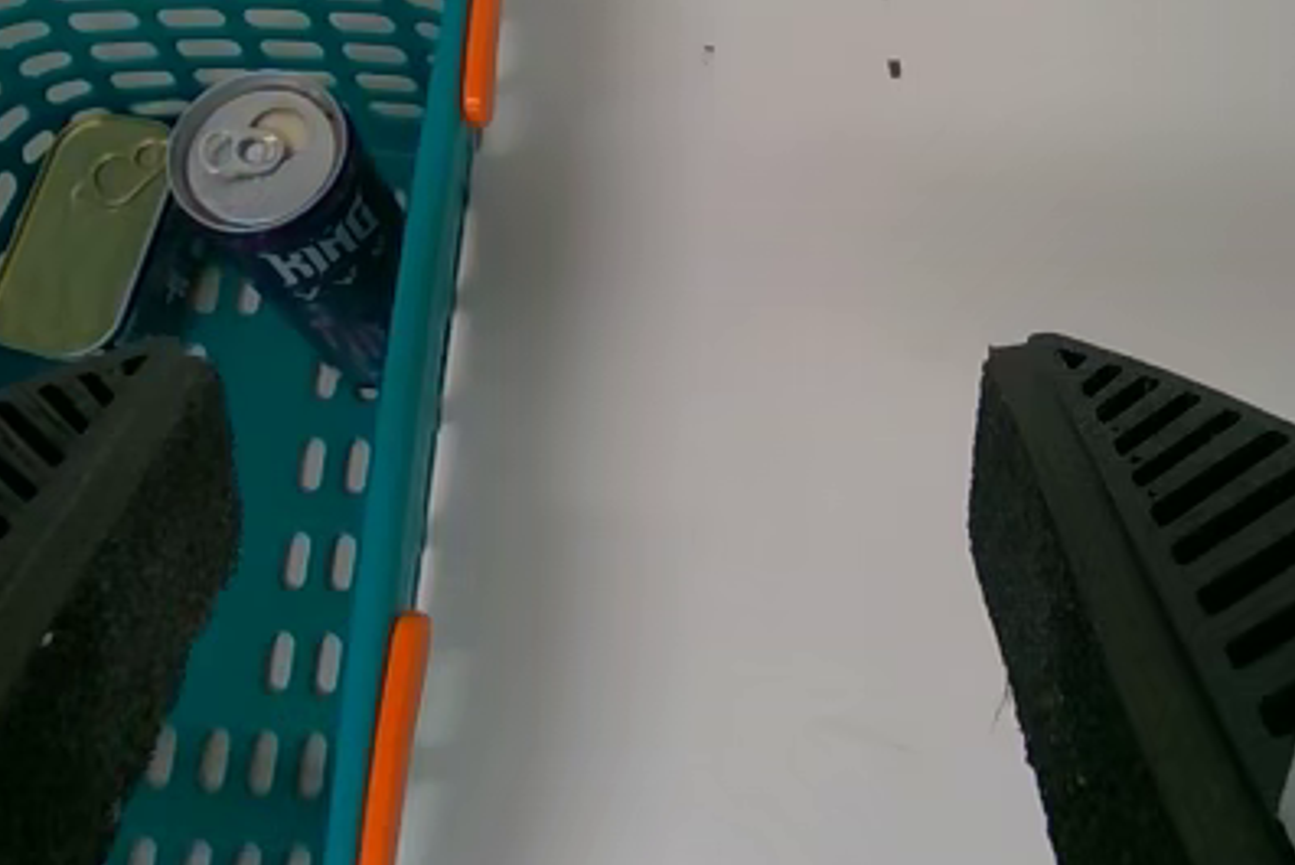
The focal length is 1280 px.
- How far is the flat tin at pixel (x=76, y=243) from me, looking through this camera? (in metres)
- Approx. 0.489 m.
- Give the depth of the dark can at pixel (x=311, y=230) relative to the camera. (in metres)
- Approx. 0.377 m.
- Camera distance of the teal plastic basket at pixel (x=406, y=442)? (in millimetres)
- Approx. 290 mm.
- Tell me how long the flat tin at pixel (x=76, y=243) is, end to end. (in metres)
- Approx. 0.101 m.
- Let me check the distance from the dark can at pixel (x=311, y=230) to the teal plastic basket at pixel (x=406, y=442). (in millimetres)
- Approx. 111 mm.
